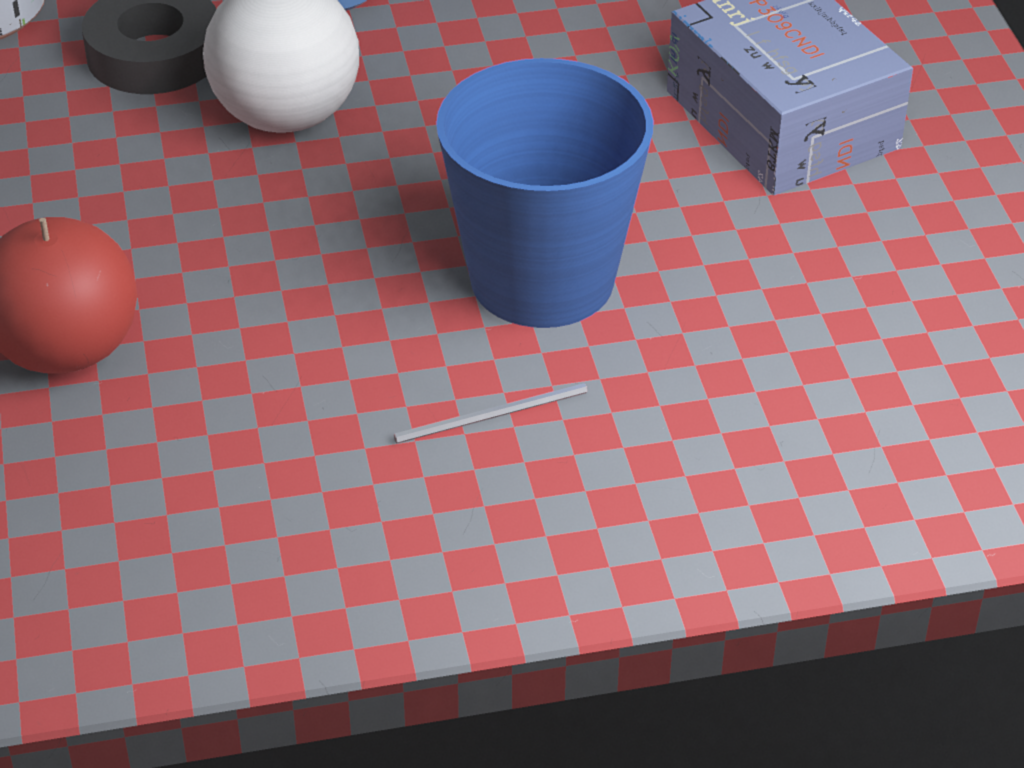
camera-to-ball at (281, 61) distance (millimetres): 1021
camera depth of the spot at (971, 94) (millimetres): 1094
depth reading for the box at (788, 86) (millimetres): 1020
